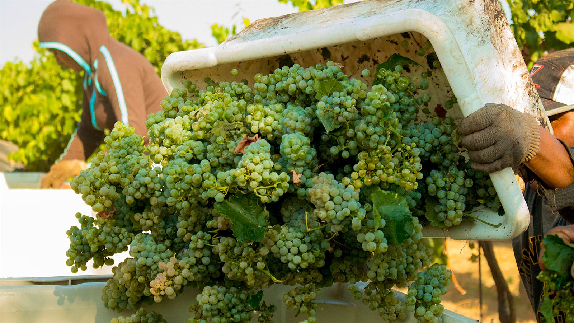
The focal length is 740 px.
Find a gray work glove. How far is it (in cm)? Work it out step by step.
Location: (499, 137)
Opposite edges: (461, 138), (539, 137)
Apparent size = √((539 − 461)² + (138 − 137)²) = 78 px
Physical size ≈ 14.7 cm
Depth = focal length × physical size ÷ apparent size = 740 × 14.7 ÷ 78 = 139.5 cm
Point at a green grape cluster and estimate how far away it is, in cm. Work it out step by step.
Location: (114, 171)
Opposite edges: (92, 209), (139, 135)
Apparent size = √((139 − 92)² + (209 − 135)²) = 88 px
Physical size ≈ 17.7 cm
Depth = focal length × physical size ÷ apparent size = 740 × 17.7 ÷ 88 = 148.8 cm
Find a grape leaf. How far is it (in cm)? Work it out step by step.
Location: (393, 216)
Opposite edges: (380, 190), (404, 240)
Apparent size = √((404 − 380)² + (240 − 190)²) = 55 px
Physical size ≈ 10.4 cm
Depth = focal length × physical size ÷ apparent size = 740 × 10.4 ÷ 55 = 139.9 cm
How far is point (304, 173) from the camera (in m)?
1.41
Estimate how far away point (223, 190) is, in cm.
139.1
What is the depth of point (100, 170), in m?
1.49
